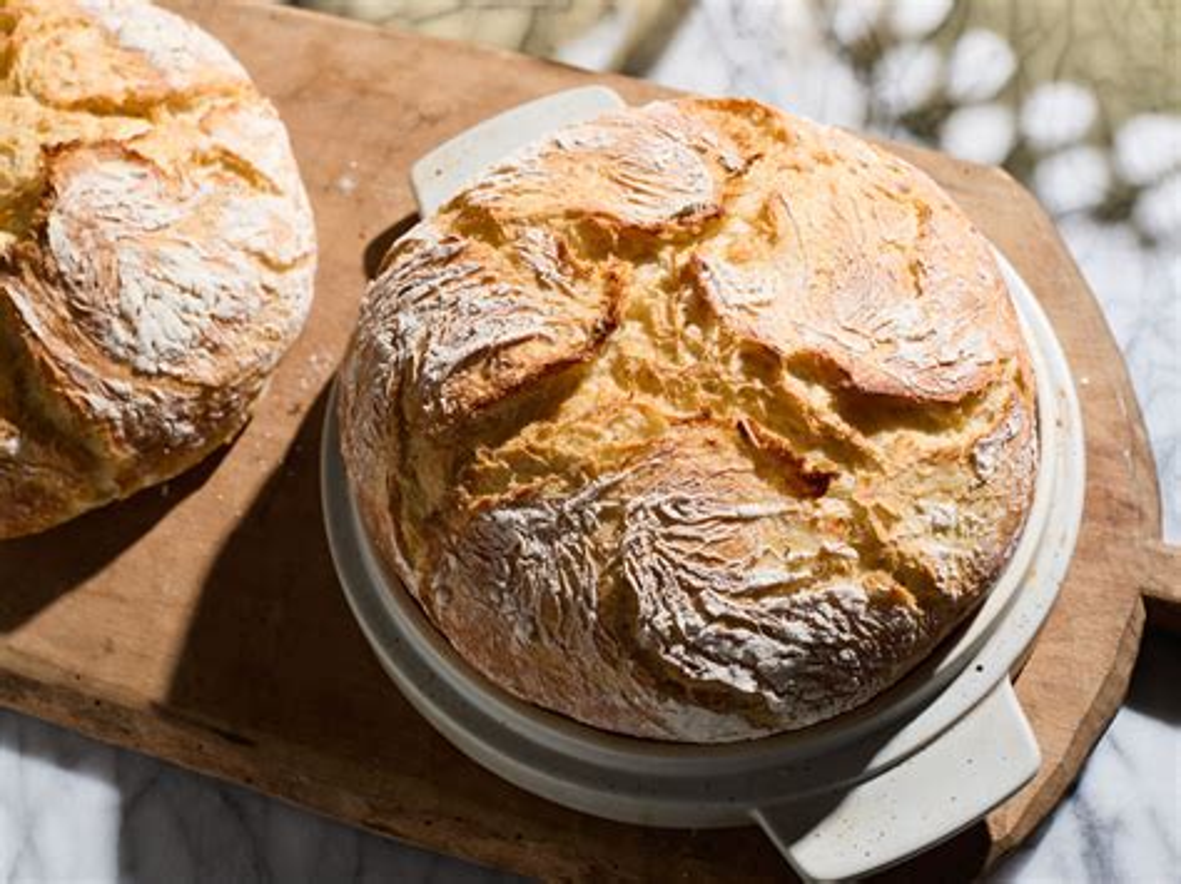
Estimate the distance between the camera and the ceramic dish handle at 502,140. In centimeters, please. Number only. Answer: 79.6
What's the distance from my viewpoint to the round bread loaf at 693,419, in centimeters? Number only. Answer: 65.5
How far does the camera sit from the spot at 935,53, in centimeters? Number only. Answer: 93.8
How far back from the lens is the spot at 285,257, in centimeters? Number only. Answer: 76.6
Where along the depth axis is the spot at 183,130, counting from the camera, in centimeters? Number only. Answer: 77.3
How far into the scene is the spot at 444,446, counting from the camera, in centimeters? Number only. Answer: 67.5
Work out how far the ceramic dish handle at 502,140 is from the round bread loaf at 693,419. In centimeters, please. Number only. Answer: 18.7
